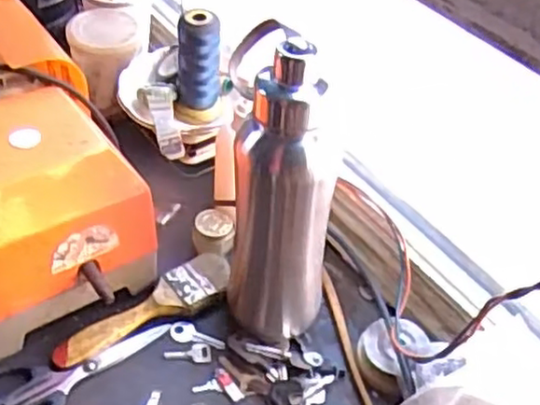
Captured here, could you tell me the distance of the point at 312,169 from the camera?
50.1cm

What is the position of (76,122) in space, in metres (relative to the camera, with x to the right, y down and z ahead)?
(-0.156, -0.064, 0.546)

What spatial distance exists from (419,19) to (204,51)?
0.207 m

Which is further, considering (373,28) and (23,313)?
(373,28)

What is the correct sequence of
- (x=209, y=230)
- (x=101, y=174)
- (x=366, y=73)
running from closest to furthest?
(x=101, y=174), (x=209, y=230), (x=366, y=73)

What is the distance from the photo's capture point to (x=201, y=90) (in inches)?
27.35

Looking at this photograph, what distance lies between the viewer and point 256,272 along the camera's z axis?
57.9 centimetres

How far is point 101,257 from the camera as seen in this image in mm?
568

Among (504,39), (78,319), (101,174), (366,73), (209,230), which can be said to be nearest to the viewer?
(504,39)

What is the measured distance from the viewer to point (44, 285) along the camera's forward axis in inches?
21.43

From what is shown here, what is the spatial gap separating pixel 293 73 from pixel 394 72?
0.819 feet

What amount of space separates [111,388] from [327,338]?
0.192 m

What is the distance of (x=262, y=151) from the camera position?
49.6 centimetres

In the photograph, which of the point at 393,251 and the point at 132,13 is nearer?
the point at 393,251

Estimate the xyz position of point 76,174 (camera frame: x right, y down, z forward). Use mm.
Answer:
(-149, -22, 527)

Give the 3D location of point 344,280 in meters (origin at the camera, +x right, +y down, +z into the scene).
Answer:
(0.071, 0.073, 0.670)

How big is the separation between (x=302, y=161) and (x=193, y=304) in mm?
199

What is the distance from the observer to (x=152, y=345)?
0.599 m

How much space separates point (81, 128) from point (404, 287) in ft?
1.017

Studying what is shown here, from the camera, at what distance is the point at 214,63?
0.683m

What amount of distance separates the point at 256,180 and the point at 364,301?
0.196m

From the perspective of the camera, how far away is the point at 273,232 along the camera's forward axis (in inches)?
21.50

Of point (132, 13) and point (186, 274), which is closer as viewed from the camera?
point (186, 274)
